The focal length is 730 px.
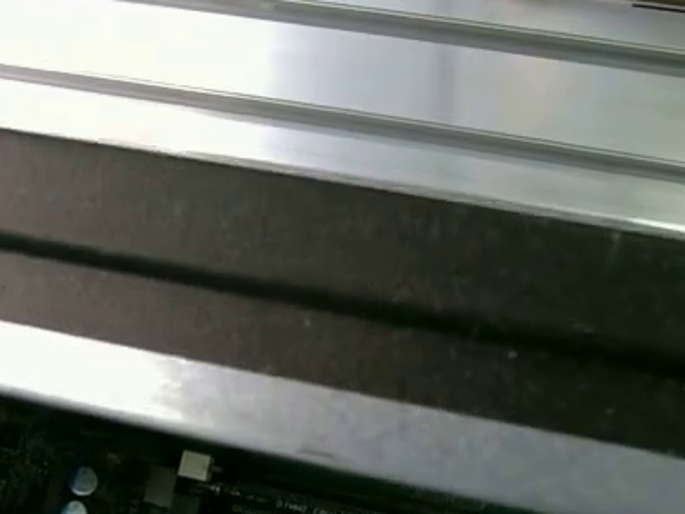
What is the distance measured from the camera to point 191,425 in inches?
1.84

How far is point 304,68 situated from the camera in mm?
252

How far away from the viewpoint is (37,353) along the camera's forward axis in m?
0.049

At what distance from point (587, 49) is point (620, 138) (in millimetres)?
32

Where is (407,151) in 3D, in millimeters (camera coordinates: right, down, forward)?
(21, -34, 244)

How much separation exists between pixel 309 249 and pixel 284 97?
210 mm

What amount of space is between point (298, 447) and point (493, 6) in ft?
0.768

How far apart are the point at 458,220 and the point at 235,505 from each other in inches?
6.08

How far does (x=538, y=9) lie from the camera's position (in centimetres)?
25.1

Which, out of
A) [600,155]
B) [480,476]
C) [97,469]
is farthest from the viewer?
[600,155]

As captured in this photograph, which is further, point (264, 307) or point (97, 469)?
point (97, 469)

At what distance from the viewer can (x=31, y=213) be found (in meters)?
0.050

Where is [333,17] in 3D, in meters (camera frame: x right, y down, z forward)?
(-0.003, -0.082, 0.255)

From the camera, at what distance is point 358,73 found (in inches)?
9.87

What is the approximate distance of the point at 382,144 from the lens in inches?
9.65

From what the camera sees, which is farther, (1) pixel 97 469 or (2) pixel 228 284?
(1) pixel 97 469

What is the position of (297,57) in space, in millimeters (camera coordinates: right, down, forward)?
(-16, -68, 253)

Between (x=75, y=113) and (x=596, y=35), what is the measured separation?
0.179 meters

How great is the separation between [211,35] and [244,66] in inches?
0.67

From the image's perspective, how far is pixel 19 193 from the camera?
0.051 meters

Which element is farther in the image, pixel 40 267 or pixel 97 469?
pixel 97 469

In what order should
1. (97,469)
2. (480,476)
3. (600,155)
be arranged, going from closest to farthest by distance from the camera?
(480,476) < (97,469) < (600,155)

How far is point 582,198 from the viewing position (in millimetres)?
238
